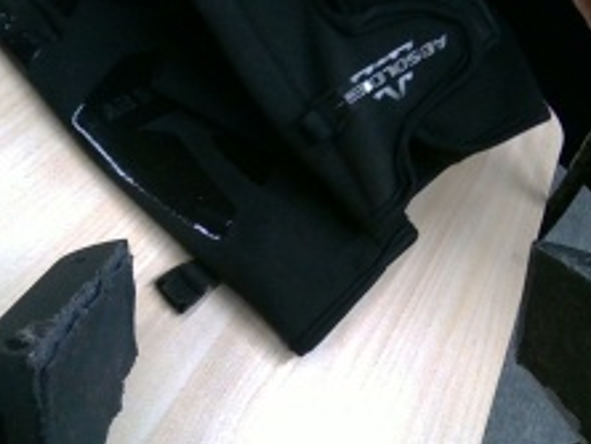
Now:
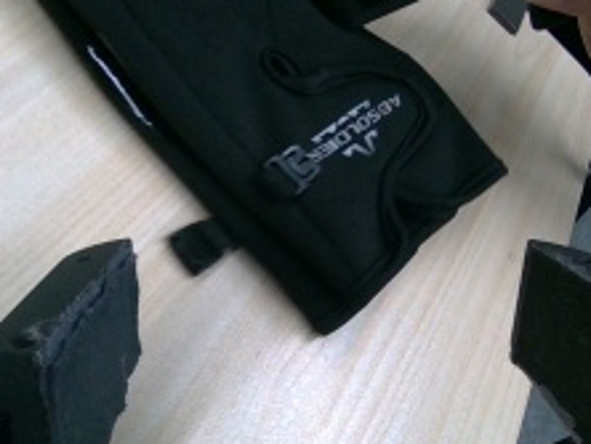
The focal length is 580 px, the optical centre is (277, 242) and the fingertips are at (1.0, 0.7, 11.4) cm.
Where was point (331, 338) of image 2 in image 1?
[306, 358]
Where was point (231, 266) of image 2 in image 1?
[212, 301]
